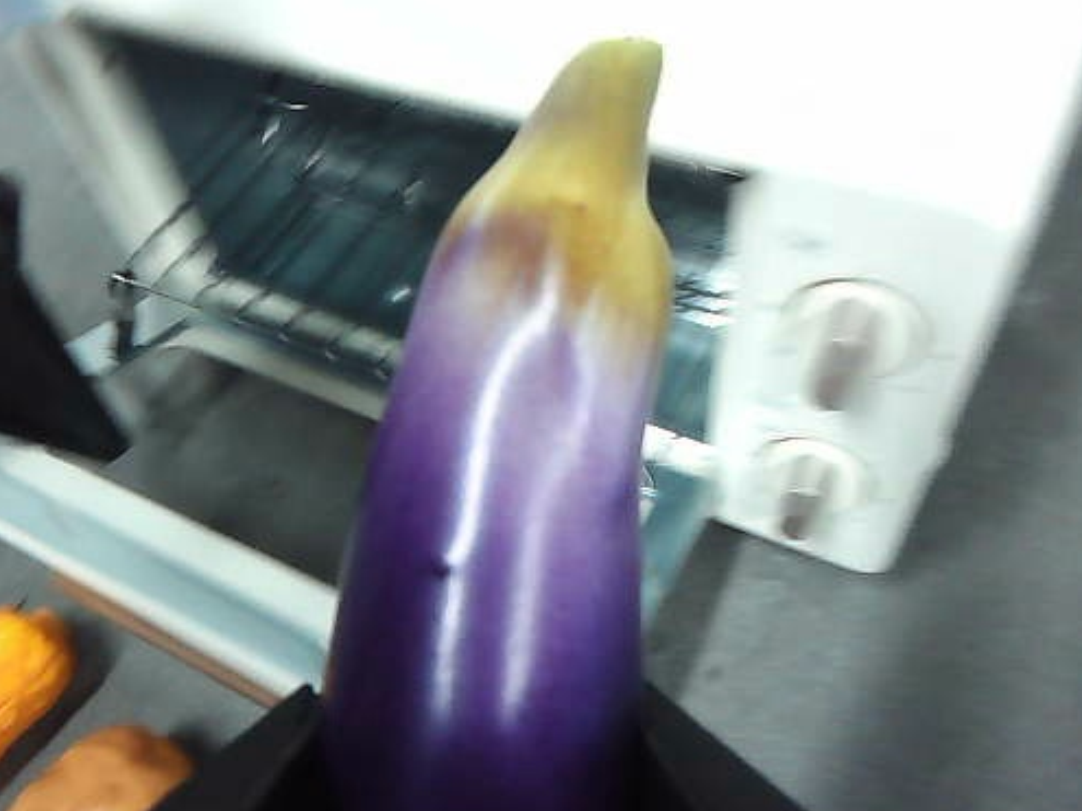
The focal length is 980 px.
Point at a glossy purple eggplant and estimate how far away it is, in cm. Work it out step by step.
Location: (492, 549)
Edge pixels: (359, 514), (636, 527)
Apparent span = sqrt((636 - 359)**2 + (527 - 514)**2) = 277 px
Actual span ~ 2.8 cm
Distance from the camera = focal length * actual span / apparent span = 980 * 2.8 / 277 = 9.9 cm
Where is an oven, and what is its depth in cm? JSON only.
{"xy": [886, 134], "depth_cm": 25.3}
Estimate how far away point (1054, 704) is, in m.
0.371
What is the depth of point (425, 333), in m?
0.102
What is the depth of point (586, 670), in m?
0.094
